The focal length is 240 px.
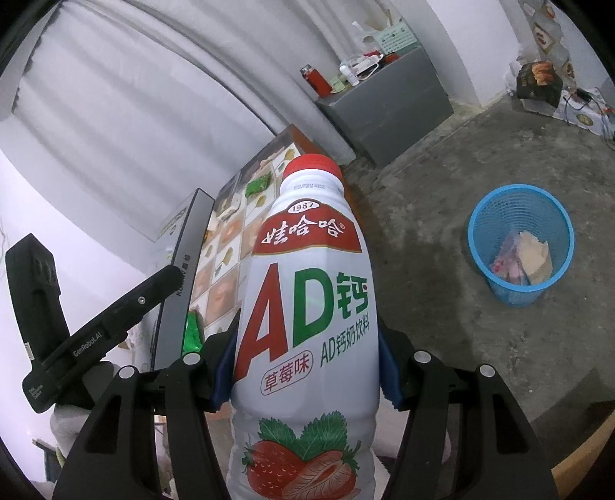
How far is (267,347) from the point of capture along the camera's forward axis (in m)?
0.078

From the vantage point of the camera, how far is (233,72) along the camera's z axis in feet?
2.693

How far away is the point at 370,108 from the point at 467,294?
2.663 ft

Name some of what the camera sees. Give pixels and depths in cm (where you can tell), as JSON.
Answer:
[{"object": "white AD milk-drink bottle", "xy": [307, 307], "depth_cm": 8.2}, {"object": "blue mesh trash basket", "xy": [495, 222]}]

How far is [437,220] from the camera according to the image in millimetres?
699

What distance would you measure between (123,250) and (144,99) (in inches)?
36.02

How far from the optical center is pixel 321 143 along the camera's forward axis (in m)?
1.194

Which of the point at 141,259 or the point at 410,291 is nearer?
the point at 410,291

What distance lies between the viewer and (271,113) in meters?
0.970

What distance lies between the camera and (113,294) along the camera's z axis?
1301 millimetres

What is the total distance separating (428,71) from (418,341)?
111.3 cm

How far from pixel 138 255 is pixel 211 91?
1077 millimetres

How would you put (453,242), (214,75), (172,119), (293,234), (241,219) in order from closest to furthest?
(293,234)
(241,219)
(453,242)
(214,75)
(172,119)

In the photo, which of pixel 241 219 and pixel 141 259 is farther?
pixel 141 259

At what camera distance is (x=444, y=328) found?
0.514 meters

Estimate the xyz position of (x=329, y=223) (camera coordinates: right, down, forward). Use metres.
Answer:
(0.010, -0.013, 0.102)

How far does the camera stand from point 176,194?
1253 mm

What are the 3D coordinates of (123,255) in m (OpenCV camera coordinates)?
(-1.130, 0.005, 1.166)
